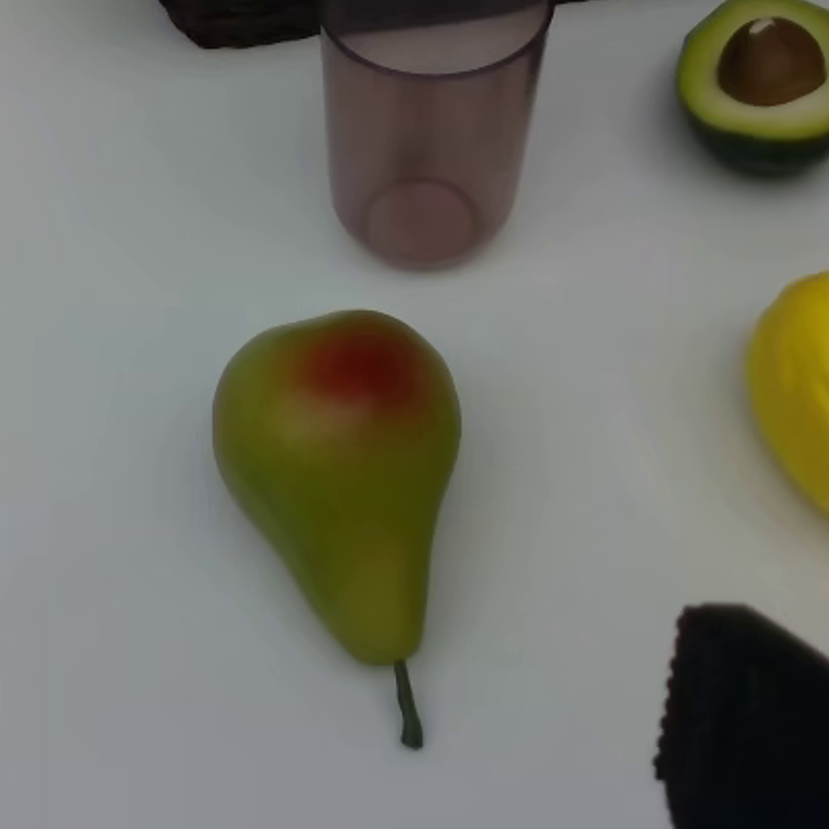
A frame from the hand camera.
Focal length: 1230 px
| the green-red pear @ x=337, y=462 approach depth from the jaw tips | 192 millimetres. |
| the green-red pear @ x=337, y=462 horizontal offset from tool tip | Right by 23 millimetres. |
